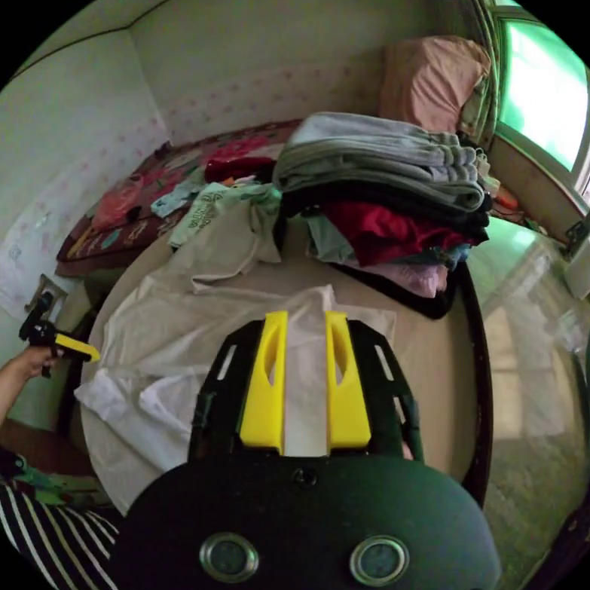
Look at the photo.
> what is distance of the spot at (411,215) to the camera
about 24.3 centimeters
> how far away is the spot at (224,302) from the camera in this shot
about 41.7 centimeters
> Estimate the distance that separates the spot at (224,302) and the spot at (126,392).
about 28.7 centimeters
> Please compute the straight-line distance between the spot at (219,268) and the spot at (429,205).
about 38.4 centimeters
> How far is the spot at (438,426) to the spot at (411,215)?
about 30.5 centimeters
